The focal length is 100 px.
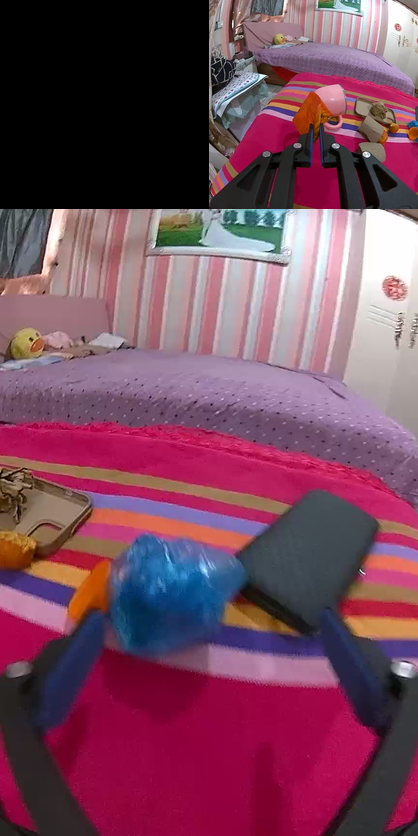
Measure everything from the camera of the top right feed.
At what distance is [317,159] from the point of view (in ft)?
0.54

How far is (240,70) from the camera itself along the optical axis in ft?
2.82

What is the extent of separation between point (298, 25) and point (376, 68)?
2553mm

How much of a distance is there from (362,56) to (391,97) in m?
1.16

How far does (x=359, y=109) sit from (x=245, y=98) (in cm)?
56.7

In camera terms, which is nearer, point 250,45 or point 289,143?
point 289,143

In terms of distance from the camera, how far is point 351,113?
0.26m

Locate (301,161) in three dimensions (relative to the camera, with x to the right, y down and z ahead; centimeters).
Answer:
(-0.9, 4.1, 6.3)

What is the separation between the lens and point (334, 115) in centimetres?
22.1

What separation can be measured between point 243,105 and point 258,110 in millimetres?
203

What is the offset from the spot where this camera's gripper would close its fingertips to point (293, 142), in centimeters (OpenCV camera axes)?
(-4.4, 4.5, 5.6)

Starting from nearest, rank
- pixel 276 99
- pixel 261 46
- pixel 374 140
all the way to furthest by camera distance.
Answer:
pixel 374 140 → pixel 276 99 → pixel 261 46

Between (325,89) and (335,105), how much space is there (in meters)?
0.04

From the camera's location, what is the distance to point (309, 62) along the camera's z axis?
94.4 cm

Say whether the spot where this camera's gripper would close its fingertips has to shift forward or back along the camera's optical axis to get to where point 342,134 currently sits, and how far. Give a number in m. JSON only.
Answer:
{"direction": "forward", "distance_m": 0.079}

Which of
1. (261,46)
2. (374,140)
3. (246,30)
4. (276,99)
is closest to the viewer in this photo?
(374,140)

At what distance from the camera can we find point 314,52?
102.1 centimetres

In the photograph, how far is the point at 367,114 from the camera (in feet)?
0.83

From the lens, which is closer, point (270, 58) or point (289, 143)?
point (289, 143)

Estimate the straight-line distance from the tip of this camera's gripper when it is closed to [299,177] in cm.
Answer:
9.7

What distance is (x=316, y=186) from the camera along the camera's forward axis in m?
0.12

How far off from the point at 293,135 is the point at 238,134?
0.54m

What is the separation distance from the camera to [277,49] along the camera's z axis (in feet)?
3.87

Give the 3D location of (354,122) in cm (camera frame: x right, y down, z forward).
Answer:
(10.3, 4.8, 23.5)

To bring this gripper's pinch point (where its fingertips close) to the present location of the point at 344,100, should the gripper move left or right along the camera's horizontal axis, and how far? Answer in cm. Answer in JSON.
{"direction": "right", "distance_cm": 6.3}

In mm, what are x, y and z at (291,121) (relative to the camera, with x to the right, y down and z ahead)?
(-53, 39, 230)

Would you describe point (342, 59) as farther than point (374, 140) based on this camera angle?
Yes
